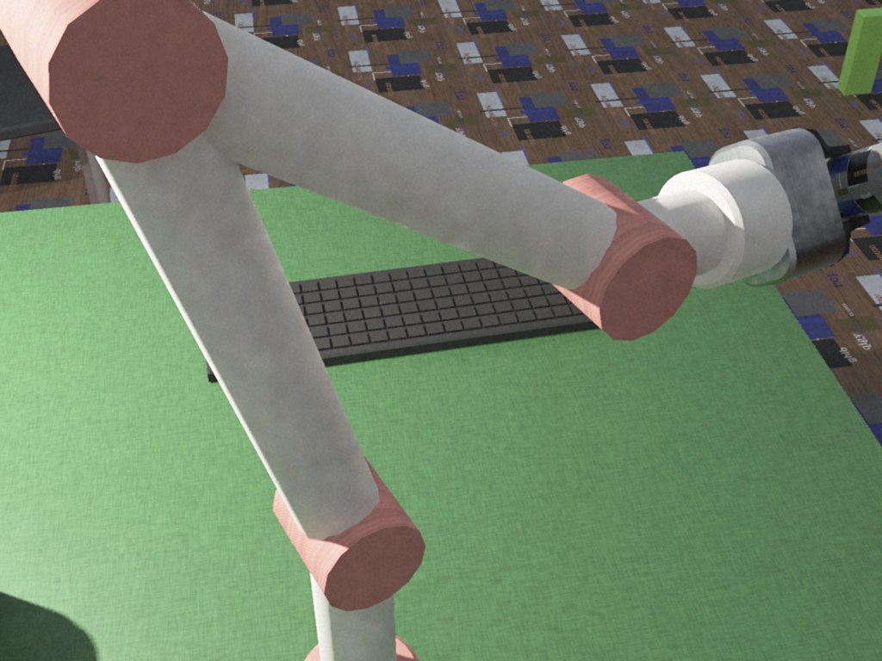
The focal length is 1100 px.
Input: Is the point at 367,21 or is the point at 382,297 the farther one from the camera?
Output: Probably the point at 367,21.
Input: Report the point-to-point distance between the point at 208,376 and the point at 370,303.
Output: Around 0.184 meters, point to point.
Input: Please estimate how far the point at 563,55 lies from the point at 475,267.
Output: Best guess: 2.577 meters.
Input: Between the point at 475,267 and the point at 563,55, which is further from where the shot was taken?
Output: It would be the point at 563,55.
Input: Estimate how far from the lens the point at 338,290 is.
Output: Maybe 1.153 meters.
